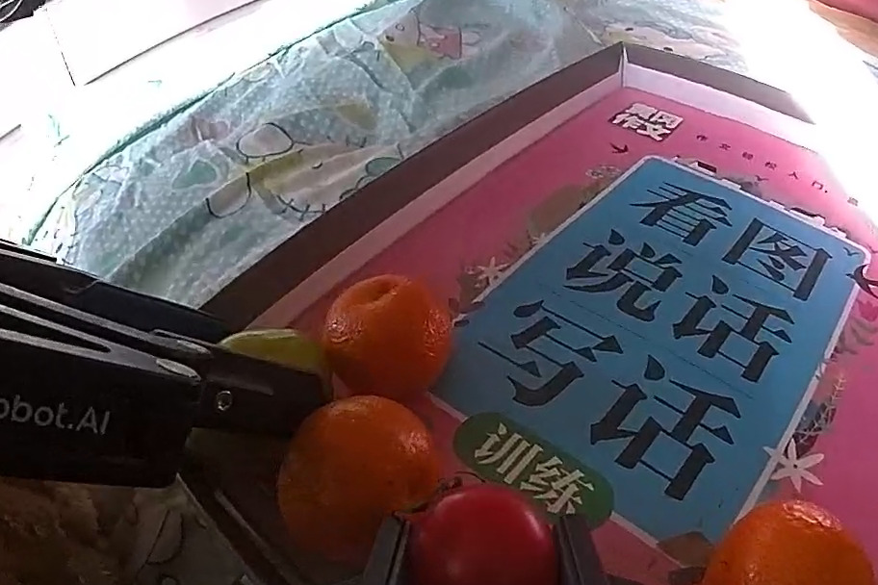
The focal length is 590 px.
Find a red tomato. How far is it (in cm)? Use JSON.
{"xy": [482, 557], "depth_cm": 10.2}
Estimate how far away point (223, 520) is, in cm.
13.6
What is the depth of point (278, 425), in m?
0.13
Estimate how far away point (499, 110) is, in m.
0.24
